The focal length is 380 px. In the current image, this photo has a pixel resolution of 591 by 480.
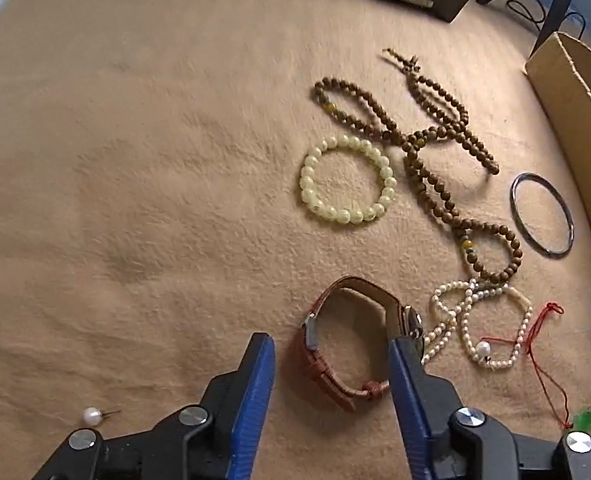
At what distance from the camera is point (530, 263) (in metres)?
0.22

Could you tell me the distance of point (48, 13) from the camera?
0.779 feet

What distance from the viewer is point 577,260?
23.0 cm

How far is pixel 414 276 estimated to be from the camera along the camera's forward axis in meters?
0.20

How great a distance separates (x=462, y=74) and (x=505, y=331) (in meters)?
0.23

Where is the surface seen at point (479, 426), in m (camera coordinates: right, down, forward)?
(0.040, 0.041, 0.068)

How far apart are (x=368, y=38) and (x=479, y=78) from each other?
111mm

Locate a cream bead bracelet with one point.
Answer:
(305, 183)

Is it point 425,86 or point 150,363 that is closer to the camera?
point 150,363

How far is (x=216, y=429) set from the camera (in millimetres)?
77

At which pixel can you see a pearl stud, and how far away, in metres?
(90, 416), 0.140 metres

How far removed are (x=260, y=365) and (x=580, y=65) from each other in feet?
1.50

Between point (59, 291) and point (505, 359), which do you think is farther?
point (505, 359)

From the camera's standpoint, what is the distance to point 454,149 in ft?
0.81

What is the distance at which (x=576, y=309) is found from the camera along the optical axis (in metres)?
0.21

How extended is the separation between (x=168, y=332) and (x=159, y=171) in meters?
0.09

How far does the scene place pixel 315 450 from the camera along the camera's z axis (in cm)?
15.6

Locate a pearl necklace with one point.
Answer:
(480,328)

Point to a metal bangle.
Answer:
(515,201)

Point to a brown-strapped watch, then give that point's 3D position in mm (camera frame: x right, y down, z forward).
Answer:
(323, 371), at (12, 58, 159)

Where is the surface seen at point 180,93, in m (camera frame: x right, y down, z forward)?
(-0.075, -0.094, 0.222)

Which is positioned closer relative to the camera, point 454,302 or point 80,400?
point 80,400
